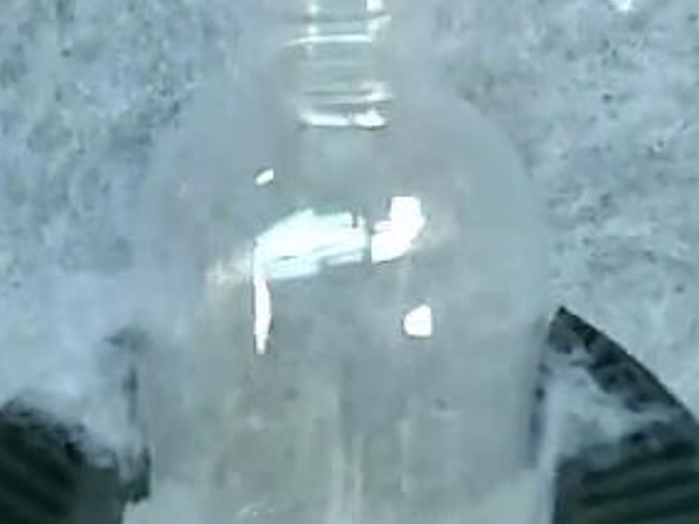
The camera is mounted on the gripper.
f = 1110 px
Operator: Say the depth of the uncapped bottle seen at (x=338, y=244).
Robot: About 0.137 metres.
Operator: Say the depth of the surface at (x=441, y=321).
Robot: About 0.142 metres.
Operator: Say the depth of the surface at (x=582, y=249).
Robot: About 0.144 metres.
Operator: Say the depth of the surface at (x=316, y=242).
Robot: About 0.137 metres.
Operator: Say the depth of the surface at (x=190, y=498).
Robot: About 0.151 metres.
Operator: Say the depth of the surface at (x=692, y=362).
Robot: About 0.151 metres.
